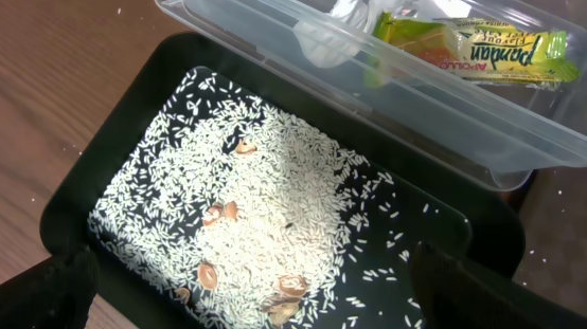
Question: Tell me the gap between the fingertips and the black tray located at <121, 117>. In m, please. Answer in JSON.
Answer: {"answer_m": 0.195}

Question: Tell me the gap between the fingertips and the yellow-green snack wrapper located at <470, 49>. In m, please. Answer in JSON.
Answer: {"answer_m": 0.245}

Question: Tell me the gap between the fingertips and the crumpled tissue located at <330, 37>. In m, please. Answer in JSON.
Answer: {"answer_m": 0.139}

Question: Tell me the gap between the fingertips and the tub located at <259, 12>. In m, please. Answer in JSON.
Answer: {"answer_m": 0.168}

